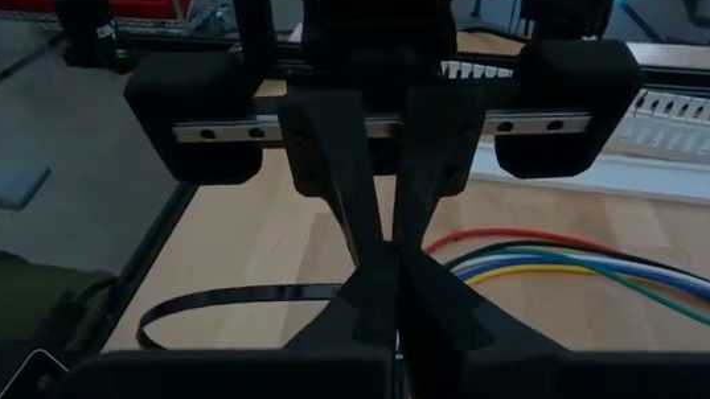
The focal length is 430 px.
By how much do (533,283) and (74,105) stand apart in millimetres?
2192

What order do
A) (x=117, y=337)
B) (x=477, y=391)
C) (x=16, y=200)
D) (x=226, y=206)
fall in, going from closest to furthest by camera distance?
(x=477, y=391) → (x=117, y=337) → (x=226, y=206) → (x=16, y=200)

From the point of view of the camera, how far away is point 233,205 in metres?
0.394

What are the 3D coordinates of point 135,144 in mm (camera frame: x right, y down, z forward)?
(-883, -221, 1717)

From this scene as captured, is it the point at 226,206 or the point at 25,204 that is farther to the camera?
the point at 25,204

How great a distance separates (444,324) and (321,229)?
31.1cm

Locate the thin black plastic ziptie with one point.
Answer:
[239,299]

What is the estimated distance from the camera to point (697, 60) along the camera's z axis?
57.9 centimetres

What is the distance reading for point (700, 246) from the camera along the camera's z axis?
35.8cm

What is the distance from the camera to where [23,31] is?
99.67 inches

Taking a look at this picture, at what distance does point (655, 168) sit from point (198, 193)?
445 millimetres

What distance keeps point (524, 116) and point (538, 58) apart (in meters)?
0.023

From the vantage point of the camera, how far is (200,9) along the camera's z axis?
2.376 m

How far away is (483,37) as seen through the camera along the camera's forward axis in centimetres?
62.5

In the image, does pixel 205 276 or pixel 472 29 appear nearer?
pixel 205 276

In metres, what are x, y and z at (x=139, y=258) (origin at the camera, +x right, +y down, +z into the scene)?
(-0.174, 0.047, 0.347)

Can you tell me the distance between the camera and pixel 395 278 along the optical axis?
0.085 meters

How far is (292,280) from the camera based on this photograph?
335mm
